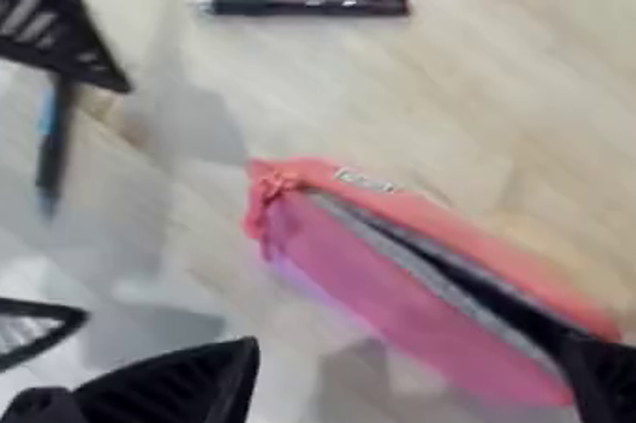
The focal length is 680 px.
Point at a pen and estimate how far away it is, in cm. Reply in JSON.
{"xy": [345, 0], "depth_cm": 44.3}
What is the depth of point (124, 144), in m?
0.449
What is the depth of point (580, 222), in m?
0.444
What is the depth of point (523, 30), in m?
0.449
